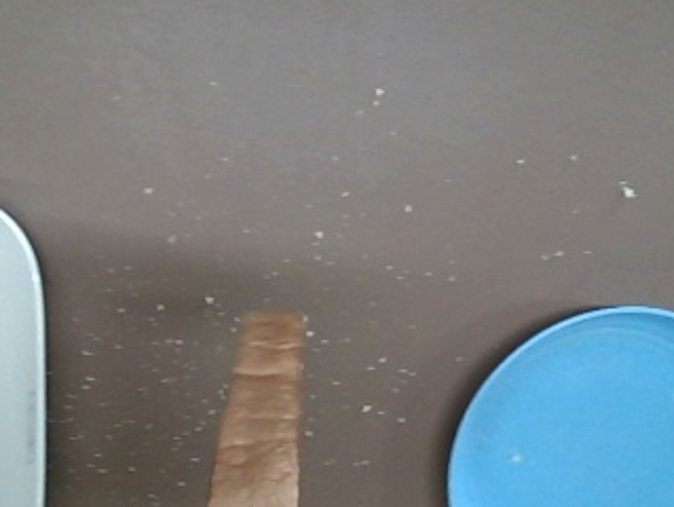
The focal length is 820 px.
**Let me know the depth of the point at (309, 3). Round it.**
44 cm

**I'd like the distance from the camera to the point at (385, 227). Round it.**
46 cm

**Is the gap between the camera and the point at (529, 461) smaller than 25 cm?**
no

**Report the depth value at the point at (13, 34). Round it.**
42 cm

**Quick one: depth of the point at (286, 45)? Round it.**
44 cm

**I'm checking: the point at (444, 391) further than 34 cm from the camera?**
yes

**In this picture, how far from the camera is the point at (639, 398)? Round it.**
49 cm

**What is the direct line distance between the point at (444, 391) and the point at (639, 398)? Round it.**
12 cm

